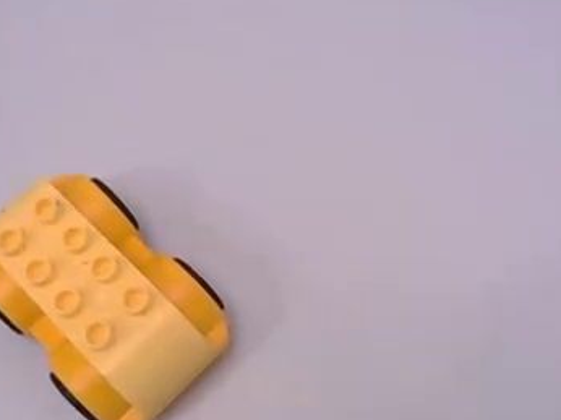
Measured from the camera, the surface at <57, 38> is three hundred one millimetres away.
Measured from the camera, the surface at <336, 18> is two hundred ninety-eight millimetres away.
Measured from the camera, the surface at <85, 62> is two hundred ninety-four millimetres away.
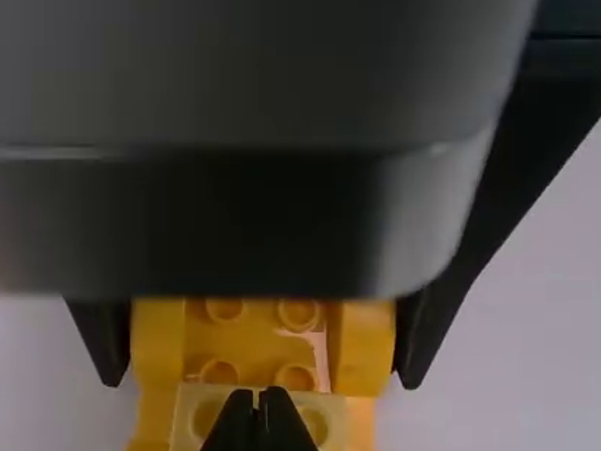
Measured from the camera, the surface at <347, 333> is one hundred twenty-five millimetres away.
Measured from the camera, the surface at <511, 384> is one hundred fifty-one millimetres away.
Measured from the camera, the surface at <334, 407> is one hundred sixteen millimetres away.
